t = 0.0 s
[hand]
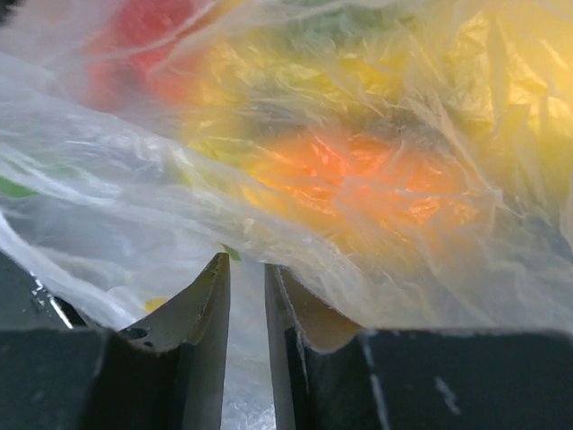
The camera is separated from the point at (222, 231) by 22.9 centimeters.
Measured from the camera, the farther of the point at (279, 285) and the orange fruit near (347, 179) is the orange fruit near (347, 179).
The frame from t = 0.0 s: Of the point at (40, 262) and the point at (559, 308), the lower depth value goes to the point at (559, 308).
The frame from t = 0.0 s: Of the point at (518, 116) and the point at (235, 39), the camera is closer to the point at (518, 116).
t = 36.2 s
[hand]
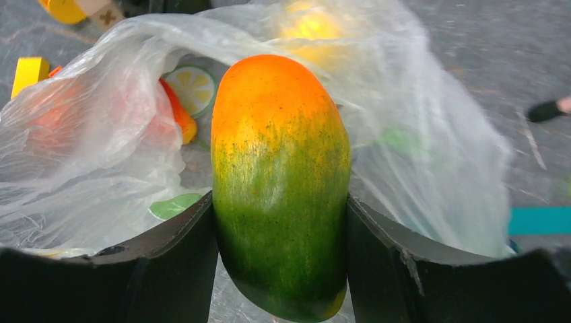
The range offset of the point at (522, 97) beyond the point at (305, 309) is 20.3 centimeters.
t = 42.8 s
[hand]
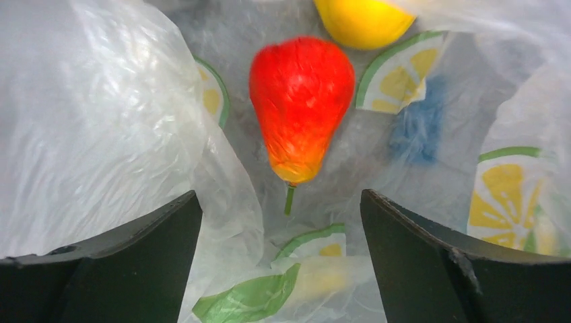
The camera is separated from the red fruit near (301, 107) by 15.0 centimeters.
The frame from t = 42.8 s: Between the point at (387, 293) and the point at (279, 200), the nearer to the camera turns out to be the point at (387, 293).
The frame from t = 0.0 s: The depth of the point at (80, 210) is 26.1 centimeters.
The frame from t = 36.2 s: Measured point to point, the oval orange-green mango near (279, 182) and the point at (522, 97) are 34.6 centimeters apart.
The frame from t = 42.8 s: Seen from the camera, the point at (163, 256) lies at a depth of 10.1 centimeters.
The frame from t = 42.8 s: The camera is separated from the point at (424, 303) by 8.3 centimeters.
